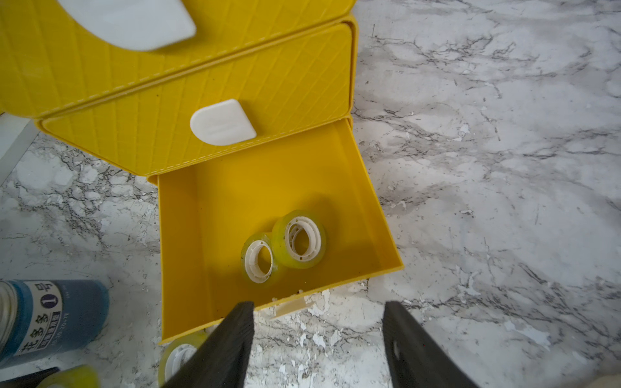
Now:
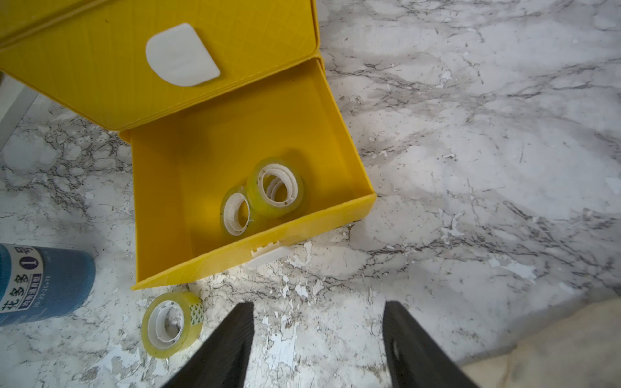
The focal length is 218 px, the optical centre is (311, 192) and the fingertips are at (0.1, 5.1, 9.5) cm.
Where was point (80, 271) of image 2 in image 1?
[96, 304]
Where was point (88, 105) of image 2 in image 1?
[124, 157]
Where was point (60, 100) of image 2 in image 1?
[99, 155]
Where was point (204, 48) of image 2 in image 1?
[246, 117]
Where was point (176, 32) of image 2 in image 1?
[222, 106]
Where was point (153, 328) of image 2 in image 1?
[170, 369]
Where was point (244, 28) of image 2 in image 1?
[284, 98]
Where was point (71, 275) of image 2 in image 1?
[87, 310]
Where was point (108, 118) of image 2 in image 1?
[140, 166]
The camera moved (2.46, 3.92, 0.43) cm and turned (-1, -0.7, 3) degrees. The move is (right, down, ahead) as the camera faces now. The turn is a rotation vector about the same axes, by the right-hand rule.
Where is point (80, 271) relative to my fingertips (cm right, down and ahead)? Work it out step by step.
Same point in image 1: (96, 304)
Lens distortion: small
With the camera's turn undone = (96, 304) rotated by (1, 0.7, -3) degrees = (109, 309)
Parallax in y = 309 - 271 = 38 px
Pixels from centre = 309 - 192 = 117 px
Depth = (focal length · move down - pixels from centre · move ahead) / parallax = (218 · 3.92 - 117 · 0.43) / 38 = (854.56 - 50.31) / 38 = 804.25 / 38 = 21.2 cm
Right of the camera ≈ -22.6 cm
Down from the camera ≈ 7.2 cm
Offset = (right, down, depth) - fingertips = (-22.6, 7.2, 21.2) - (0.1, 5.1, 9.5) = (-22.7, 2.1, 11.7) cm
Between the fingers? no
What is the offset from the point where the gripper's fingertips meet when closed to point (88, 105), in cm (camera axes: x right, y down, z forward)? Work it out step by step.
Same point in image 1: (124, 157)
Lens distortion: small
With the camera's turn undone = (124, 157) rotated by (1, 0.7, -3) degrees = (126, 163)
Parallax in y = 163 - 105 = 58 px
Pixels from centre = 163 - 192 = -29 px
Depth = (focal length · move down - pixels from centre · move ahead) / parallax = (218 · 3.92 - (-29) · 0.43) / 58 = (854.56 - (-12.47)) / 58 = 867.03 / 58 = 14.9 cm
Right of the camera ≈ -15.3 cm
Down from the camera ≈ -5.6 cm
Offset = (right, down, depth) - fingertips = (-15.3, -5.6, 14.9) - (0.1, 5.1, 9.5) = (-15.4, -10.7, 5.4) cm
Between the fingers? no
